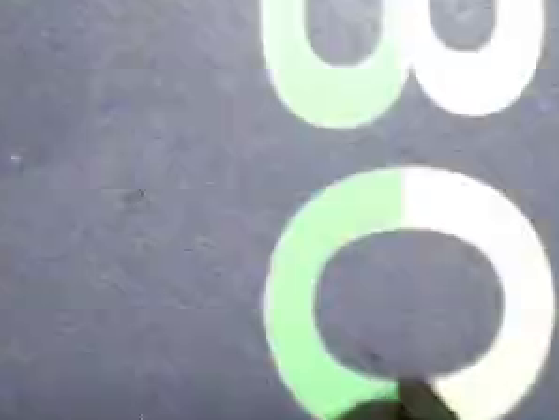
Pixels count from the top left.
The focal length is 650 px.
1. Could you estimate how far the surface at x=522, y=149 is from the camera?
Around 0.087 metres
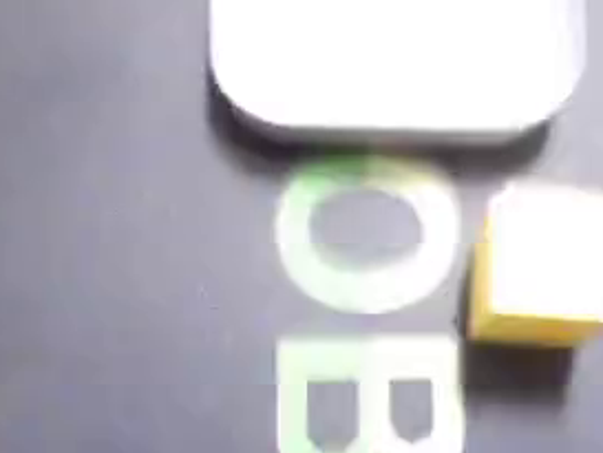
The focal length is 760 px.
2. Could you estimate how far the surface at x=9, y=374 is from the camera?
Around 0.146 metres
